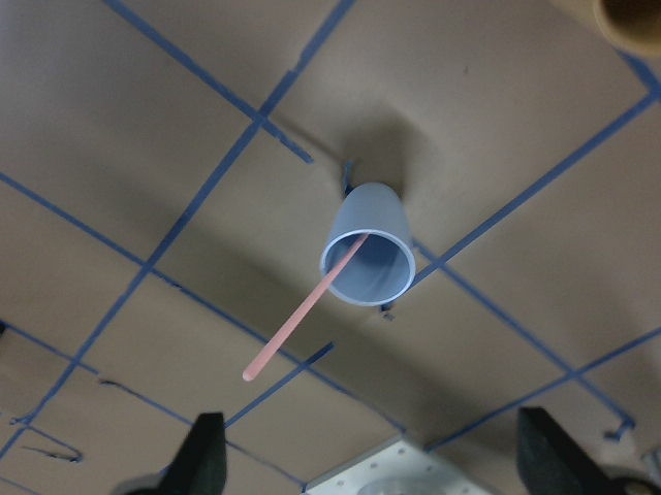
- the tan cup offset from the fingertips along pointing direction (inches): 6.2
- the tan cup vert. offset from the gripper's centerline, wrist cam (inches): up: 7.1
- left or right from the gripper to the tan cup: right
